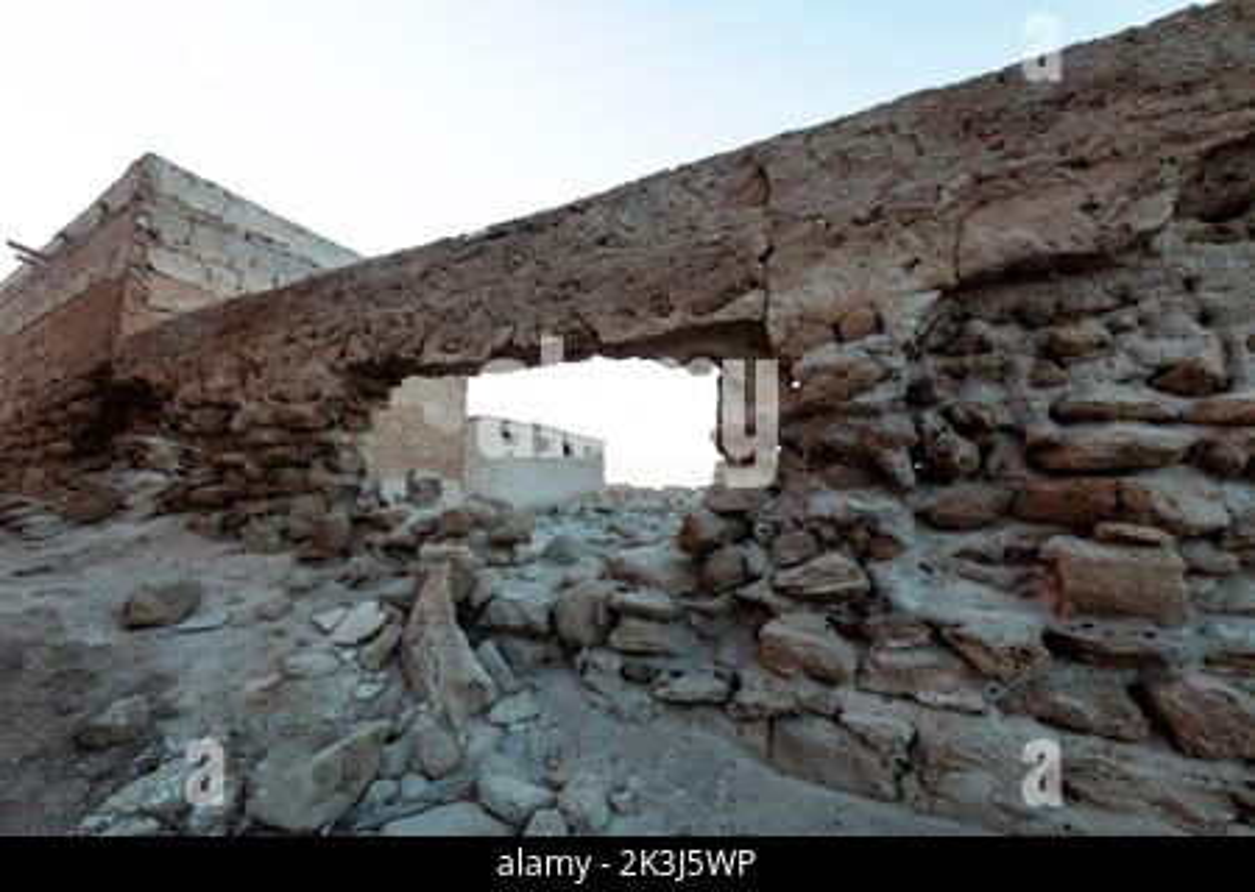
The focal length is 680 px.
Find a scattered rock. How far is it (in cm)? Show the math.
Pixel: (444, 656)
Edge pixels: (428, 575), (464, 726)
Apparent size = sqrt((464 - 428)**2 + (726 - 575)**2) = 155 px
Actual size ~ 55.0 cm
Distance from the camera = focal length * actual size / apparent size = 680 * 55.0 / 155 = 241.3 cm
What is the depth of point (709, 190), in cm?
266.8
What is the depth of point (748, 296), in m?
2.54
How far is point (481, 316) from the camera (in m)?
3.03
